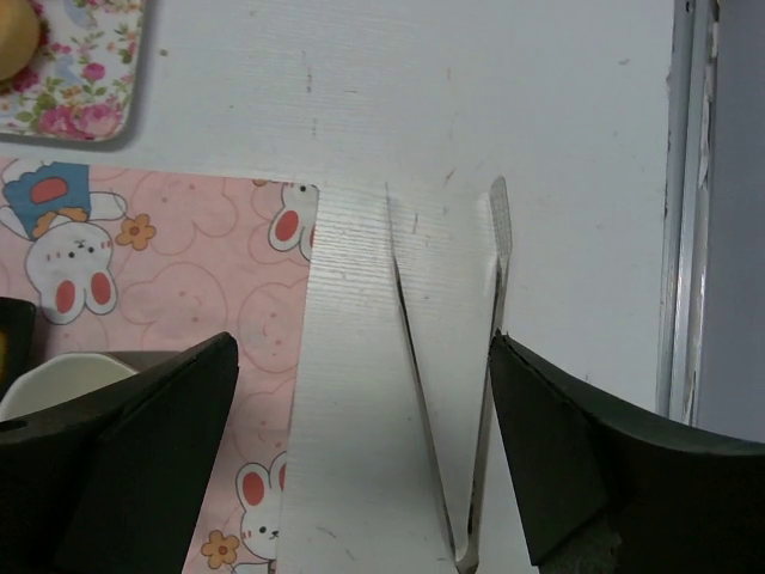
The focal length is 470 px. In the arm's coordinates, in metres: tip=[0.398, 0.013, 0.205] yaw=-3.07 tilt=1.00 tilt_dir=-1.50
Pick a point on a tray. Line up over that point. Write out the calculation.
Tray: pixel (73, 95)
Going straight down, the gripper lands at: (369, 345)
Error right in the image ~ -0.223 m
Error up in the image ~ 0.181 m
Image right, in the arm's axes = (cos(yaw), sin(yaw)) = (cos(-3.07), sin(-3.07)) = (-0.997, -0.072)
Image up, in the arm's axes = (-sin(yaw), cos(yaw)) = (0.072, -0.997)
Move = error right * image right + error up * image up = -0.223 * (-0.997, -0.072) + 0.181 * (0.072, -0.997) = (0.235, -0.164) m
Target = tip + move = (0.398, 0.013) + (0.235, -0.164) = (0.633, -0.151) m
Distance to move = sqrt(0.235**2 + (-0.164)**2) = 0.287 m
Lined up before moving (within 0.02 m)? 0.287 >= 0.02, so no
